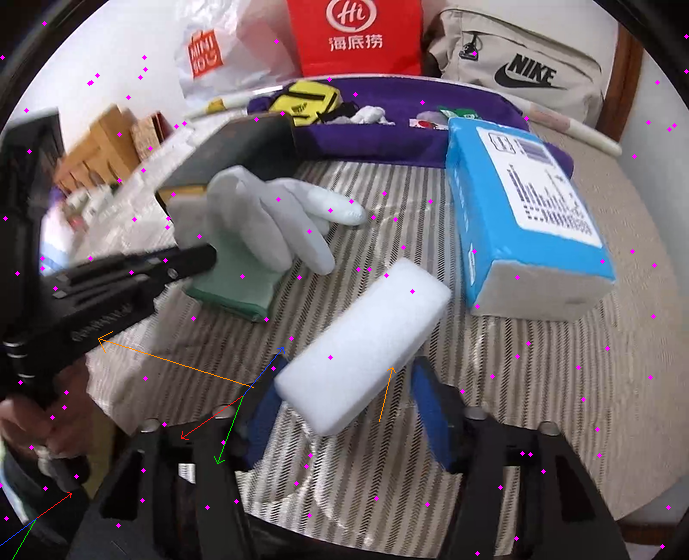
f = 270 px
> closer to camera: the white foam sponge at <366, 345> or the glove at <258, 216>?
the white foam sponge
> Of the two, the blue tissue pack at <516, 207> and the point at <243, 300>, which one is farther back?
the point at <243, 300>
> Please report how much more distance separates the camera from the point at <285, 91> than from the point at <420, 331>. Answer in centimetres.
about 16.1 cm
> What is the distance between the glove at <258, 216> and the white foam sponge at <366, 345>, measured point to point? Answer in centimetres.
about 10.2 cm
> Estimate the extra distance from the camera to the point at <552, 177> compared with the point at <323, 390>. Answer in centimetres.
about 3.7 cm
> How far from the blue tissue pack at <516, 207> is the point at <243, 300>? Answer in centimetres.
about 16.9 cm
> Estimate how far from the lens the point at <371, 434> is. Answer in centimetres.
about 12.4 cm
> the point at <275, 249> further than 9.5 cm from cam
yep
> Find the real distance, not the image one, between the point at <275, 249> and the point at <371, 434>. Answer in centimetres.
about 12.1 cm
